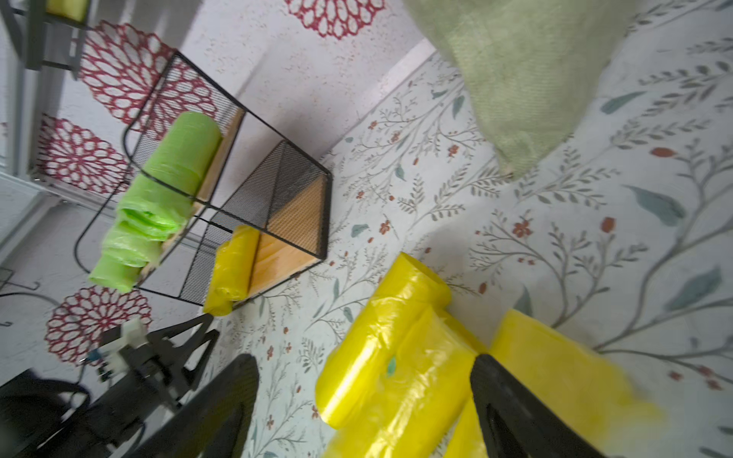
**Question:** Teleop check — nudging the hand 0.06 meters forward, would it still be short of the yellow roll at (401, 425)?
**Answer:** no

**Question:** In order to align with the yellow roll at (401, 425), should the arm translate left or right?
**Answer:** right

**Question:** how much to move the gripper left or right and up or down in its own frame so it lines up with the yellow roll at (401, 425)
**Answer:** 0.021 meters right, then 0.079 meters down

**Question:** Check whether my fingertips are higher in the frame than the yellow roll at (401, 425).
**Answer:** yes

